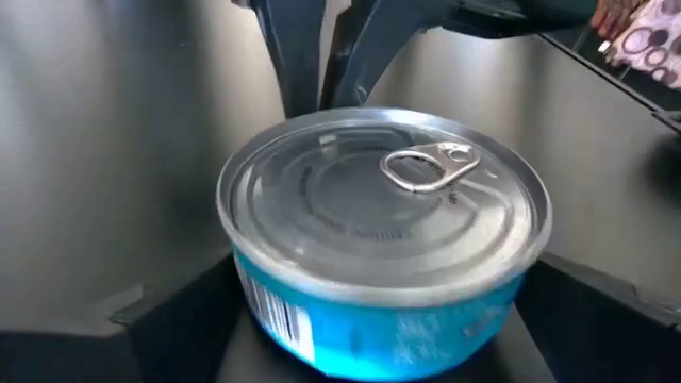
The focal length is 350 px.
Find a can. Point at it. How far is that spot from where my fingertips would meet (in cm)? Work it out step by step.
Where the fingertips would meet: at (375, 255), depth ≈ 11.0 cm
Can: at (384, 209), depth ≈ 8.2 cm
Ahead = object depth - fingertip depth = 8.2 - 11.0 = -2.8 cm
Right of the fingertips ≈ 0.0 cm
Down from the fingertips ≈ -1.6 cm
Straight-line distance = √(ahead² + right² + down²) = √((-2.8)² + 0.0² + (-1.6)²) = 3.2 cm
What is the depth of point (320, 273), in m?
0.069
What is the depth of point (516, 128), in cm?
20.5
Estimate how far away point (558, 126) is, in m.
0.213
